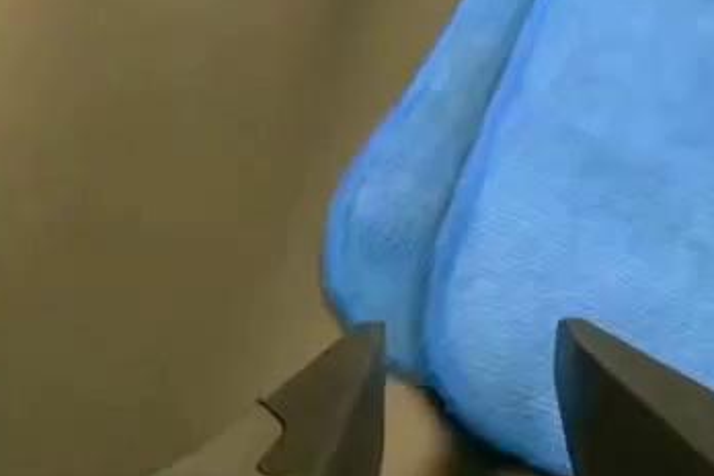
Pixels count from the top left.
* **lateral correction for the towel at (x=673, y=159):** right
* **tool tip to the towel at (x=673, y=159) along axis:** 0.053 m
